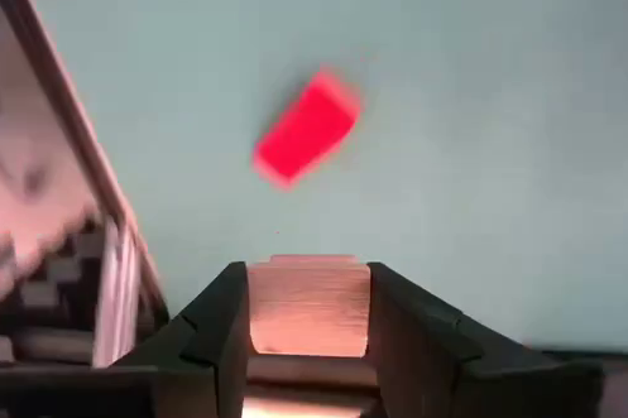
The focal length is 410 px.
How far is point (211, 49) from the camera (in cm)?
21.7
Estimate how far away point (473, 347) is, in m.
0.063
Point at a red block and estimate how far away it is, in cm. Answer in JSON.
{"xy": [311, 129], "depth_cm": 22.0}
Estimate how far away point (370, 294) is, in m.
0.094
